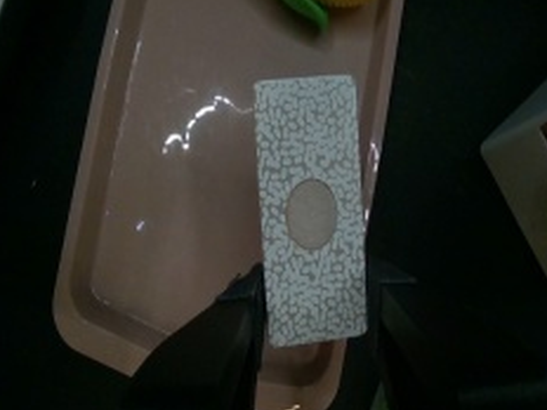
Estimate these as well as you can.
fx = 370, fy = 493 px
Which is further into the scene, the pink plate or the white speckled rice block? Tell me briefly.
I'd go with the pink plate.
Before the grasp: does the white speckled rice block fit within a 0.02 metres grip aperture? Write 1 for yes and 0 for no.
0
